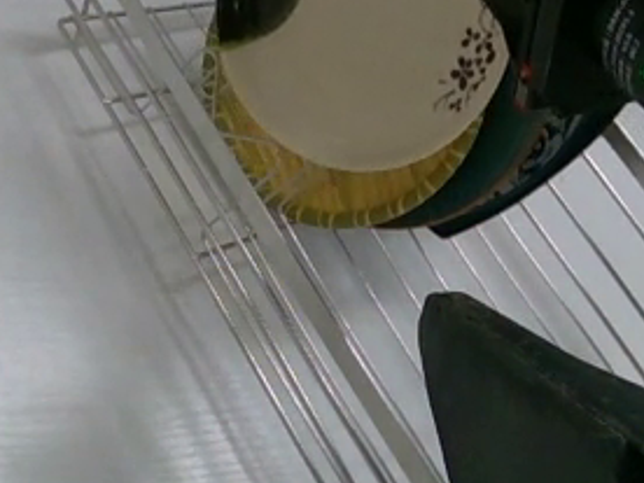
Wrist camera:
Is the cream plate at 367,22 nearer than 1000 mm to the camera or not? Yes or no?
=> yes
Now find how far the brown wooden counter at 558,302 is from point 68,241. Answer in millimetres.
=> not in the image
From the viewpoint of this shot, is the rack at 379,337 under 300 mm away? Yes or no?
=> no
